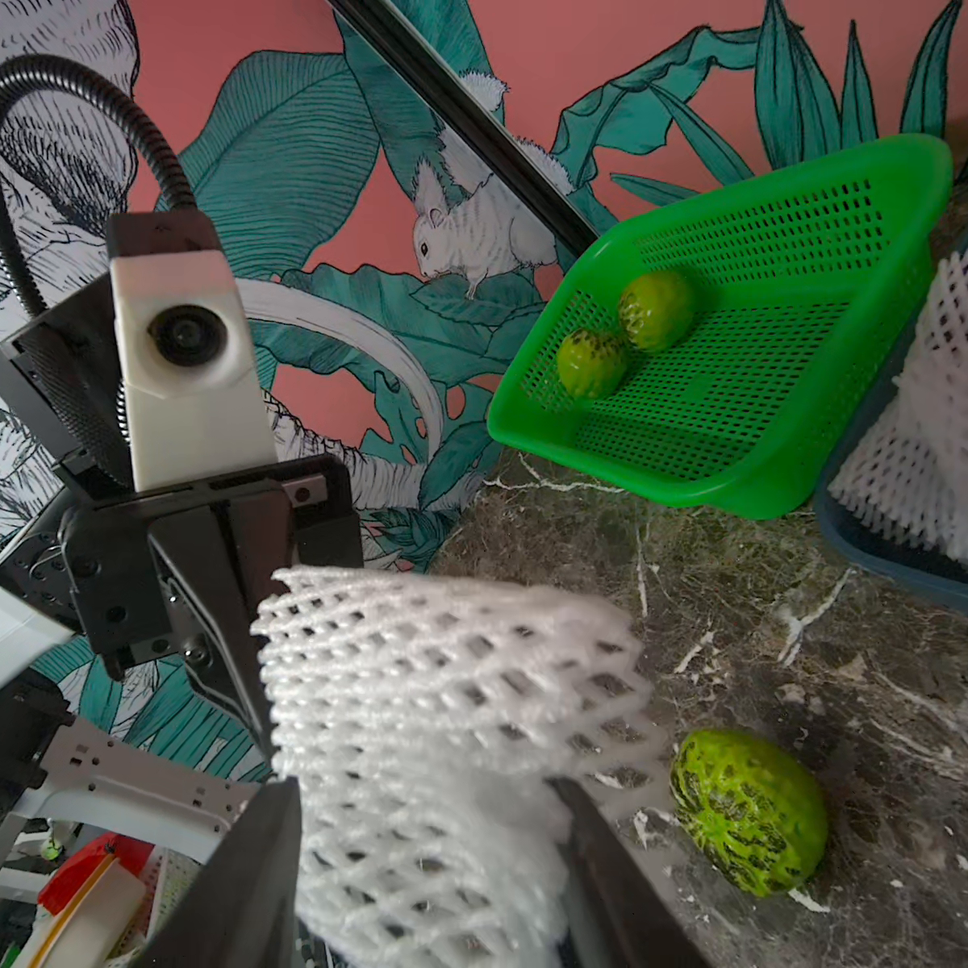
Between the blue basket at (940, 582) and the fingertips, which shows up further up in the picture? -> the blue basket at (940, 582)
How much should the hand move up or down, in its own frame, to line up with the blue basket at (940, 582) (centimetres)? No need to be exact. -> 6 cm down
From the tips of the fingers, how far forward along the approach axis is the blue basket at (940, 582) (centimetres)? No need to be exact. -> 15 cm
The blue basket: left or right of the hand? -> right
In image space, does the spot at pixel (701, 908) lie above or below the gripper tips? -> below
